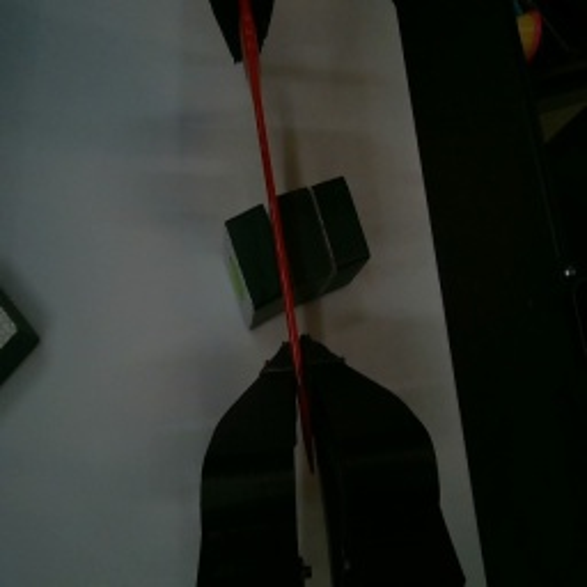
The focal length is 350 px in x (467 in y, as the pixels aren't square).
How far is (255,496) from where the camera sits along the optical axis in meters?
0.070

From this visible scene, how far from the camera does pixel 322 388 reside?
0.329 feet

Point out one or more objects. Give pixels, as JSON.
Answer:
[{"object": "knife", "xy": [267, 161]}, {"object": "roll", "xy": [294, 248]}]

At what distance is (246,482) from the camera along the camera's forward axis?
71 millimetres

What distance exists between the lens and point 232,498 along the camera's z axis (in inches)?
2.76

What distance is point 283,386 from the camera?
100 mm

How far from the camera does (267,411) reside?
3.45 inches

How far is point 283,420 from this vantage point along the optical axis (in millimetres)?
85
